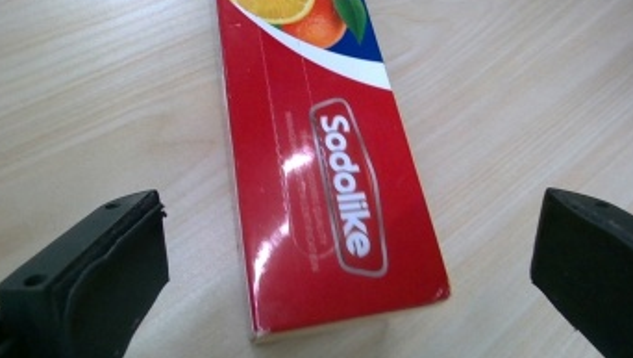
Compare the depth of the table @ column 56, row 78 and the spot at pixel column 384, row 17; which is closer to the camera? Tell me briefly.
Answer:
the table @ column 56, row 78
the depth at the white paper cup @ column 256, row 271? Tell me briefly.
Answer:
I can't find the white paper cup in this picture.
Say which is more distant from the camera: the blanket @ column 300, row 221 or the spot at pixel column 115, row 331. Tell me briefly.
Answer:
I can't see the blanket here.
